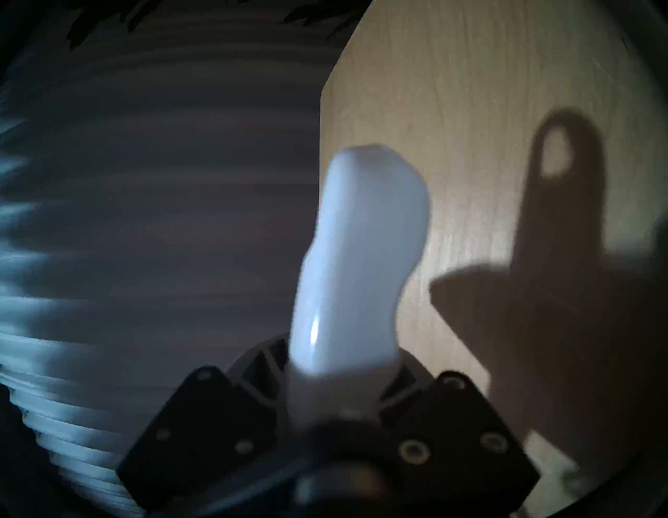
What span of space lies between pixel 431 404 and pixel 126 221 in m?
1.182

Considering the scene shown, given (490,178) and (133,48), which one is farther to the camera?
(133,48)

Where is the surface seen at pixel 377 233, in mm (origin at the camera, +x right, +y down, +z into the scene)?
(13, -7, 72)

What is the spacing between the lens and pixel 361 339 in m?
0.075

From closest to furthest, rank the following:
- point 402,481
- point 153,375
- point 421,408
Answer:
point 402,481, point 421,408, point 153,375

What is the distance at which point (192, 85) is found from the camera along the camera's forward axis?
81.0cm

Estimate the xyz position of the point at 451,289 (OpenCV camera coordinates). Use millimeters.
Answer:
(56, 15, 115)

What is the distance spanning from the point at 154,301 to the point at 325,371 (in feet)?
3.944

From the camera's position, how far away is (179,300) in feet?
3.361

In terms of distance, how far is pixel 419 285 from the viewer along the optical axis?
14.0 centimetres

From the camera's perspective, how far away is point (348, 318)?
74 millimetres

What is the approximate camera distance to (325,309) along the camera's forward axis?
0.073 meters

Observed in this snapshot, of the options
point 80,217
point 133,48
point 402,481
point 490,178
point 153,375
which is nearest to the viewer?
point 402,481

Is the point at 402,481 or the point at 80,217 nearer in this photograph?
the point at 402,481

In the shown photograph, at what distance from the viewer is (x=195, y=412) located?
61mm

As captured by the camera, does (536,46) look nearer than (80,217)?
Yes

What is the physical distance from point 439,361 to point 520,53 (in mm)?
134

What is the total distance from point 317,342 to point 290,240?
0.992 metres

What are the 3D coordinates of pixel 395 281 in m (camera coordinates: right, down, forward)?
(0.020, 0.007, 0.075)

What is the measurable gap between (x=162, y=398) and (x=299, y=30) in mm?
1720

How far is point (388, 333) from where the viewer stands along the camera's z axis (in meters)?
0.078

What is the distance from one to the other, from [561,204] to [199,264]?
111.3 centimetres

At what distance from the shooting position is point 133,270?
0.954m
